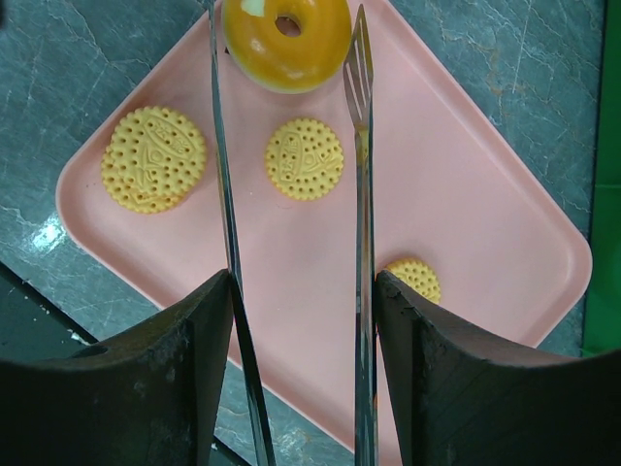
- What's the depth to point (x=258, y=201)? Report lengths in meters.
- Estimated at 0.232 meters.
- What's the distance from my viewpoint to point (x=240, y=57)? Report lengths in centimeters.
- That's 19.0 centimeters.
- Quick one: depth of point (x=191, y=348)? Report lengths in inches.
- The camera is 3.7 inches from point (x=191, y=348).
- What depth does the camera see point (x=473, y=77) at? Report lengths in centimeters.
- Close to 24.7 centimeters.
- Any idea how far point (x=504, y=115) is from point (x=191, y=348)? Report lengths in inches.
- That's roughly 10.0 inches.
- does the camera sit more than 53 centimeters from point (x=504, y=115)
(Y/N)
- N
